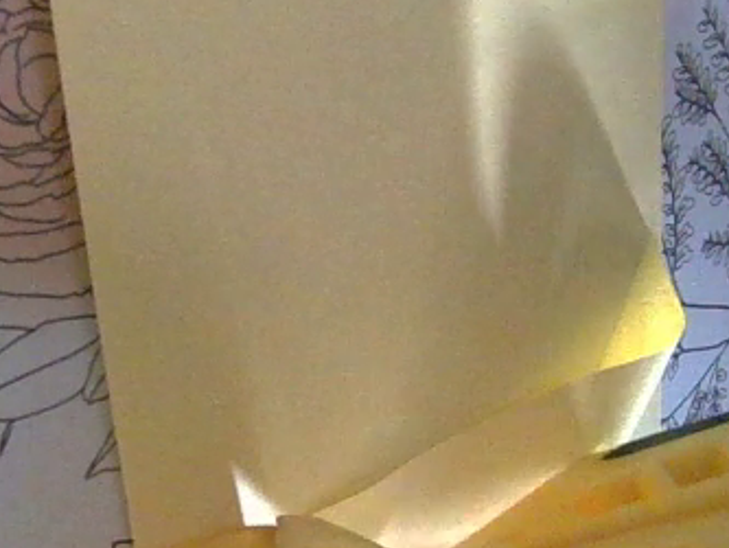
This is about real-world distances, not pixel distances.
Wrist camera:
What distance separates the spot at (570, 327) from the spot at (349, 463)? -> 4.4 cm
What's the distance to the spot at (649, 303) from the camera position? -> 14.2 cm
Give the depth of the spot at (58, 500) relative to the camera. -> 7.7 cm
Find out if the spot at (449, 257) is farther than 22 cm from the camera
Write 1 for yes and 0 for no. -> 0
